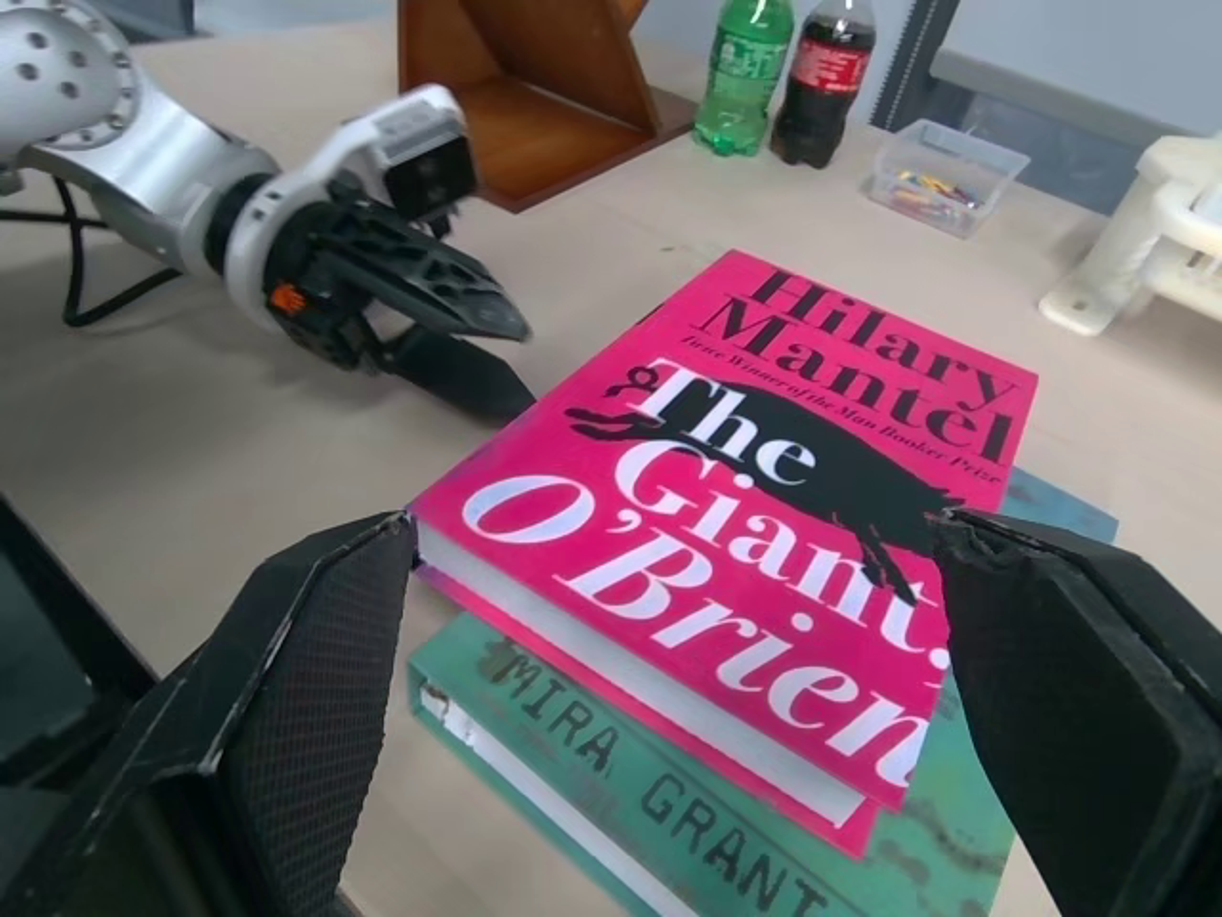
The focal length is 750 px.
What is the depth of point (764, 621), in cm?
22.3
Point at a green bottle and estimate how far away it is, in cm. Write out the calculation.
Location: (757, 27)
Edges: (711, 67), (778, 83)
Apparent span = sqrt((778 - 711)**2 + (83 - 67)**2) = 69 px
Physical span ~ 5.5 cm
Depth = focal length * physical span / apparent span = 750 * 5.5 / 69 = 59.8 cm
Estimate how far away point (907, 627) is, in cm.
22.9
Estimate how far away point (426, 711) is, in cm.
24.5
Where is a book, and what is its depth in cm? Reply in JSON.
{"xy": [694, 530], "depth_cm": 24.5}
